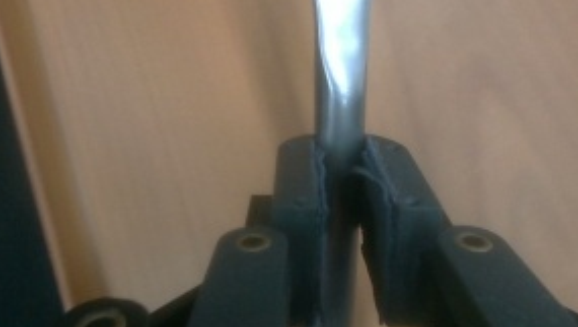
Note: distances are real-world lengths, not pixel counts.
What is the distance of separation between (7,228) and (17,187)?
14 millimetres

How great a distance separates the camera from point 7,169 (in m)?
0.157

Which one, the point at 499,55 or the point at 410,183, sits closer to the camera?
the point at 410,183

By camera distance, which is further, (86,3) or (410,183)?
(86,3)

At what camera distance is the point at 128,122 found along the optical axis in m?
0.151

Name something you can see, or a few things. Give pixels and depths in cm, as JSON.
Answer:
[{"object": "knife", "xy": [341, 27], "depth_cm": 8.7}, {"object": "tray", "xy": [530, 49], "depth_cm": 13.9}]

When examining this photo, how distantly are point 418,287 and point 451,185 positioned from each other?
0.074 meters

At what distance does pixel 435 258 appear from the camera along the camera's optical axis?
68 millimetres

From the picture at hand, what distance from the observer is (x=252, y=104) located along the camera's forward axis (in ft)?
0.484

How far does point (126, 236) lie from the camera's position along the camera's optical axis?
15.1cm

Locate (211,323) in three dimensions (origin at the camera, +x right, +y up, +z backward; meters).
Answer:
(-0.009, -0.019, -0.052)

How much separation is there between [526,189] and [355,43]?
86 mm

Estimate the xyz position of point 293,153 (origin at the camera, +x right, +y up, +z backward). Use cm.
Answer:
(0.1, 0.2, -9.2)

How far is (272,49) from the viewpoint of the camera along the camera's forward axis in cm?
14.7

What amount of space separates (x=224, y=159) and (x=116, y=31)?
5.9 cm

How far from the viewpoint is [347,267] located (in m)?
0.095

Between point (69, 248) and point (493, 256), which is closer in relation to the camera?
point (493, 256)

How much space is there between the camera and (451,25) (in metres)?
0.142
